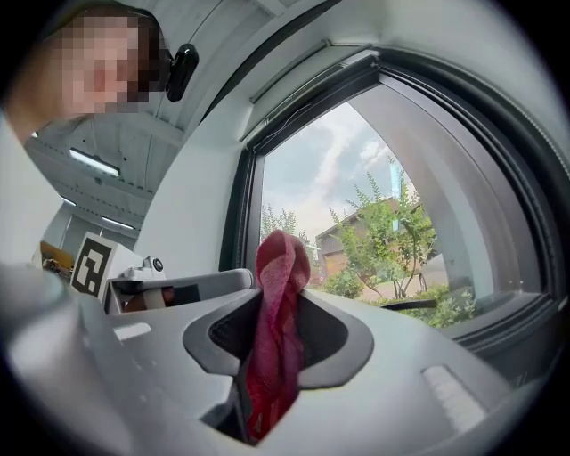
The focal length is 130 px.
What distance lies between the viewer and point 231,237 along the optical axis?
0.43 m

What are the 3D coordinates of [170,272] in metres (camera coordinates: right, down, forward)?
(-0.291, 0.124, 0.274)

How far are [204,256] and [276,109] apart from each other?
0.63 metres

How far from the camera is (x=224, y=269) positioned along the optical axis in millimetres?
385

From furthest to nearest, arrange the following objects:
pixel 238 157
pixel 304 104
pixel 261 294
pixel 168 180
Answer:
pixel 238 157
pixel 304 104
pixel 168 180
pixel 261 294

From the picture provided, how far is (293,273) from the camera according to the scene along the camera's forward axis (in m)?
0.08

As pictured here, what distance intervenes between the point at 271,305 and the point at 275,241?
45 millimetres

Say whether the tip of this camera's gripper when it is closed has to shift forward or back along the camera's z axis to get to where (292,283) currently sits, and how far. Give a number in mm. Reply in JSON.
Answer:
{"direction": "back", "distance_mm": 22}

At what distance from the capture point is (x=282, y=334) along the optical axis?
7.7 centimetres

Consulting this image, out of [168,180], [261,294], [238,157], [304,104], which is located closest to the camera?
[261,294]

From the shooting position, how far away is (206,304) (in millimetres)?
64

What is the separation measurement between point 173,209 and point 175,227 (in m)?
0.05

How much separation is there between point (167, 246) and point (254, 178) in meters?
0.42

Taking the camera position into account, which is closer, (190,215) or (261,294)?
(261,294)

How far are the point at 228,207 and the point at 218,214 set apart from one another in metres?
0.05

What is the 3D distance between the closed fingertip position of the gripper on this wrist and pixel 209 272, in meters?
0.34

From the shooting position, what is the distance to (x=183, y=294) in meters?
0.08

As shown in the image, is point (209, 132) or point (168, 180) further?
point (209, 132)

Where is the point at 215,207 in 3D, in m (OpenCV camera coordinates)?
(-0.237, -0.062, 0.437)

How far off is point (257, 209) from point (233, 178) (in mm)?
175

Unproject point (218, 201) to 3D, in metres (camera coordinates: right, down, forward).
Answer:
(-0.235, -0.083, 0.451)

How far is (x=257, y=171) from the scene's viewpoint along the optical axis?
59.8cm

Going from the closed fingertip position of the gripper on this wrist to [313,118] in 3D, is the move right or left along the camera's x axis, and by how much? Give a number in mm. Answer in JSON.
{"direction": "right", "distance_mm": 140}

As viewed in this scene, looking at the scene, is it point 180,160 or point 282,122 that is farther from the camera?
point 282,122

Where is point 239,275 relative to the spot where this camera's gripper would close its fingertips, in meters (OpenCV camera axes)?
(-0.038, -0.003, 0.018)

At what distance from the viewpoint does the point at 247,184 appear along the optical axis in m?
0.52

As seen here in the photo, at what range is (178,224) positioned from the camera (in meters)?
0.33
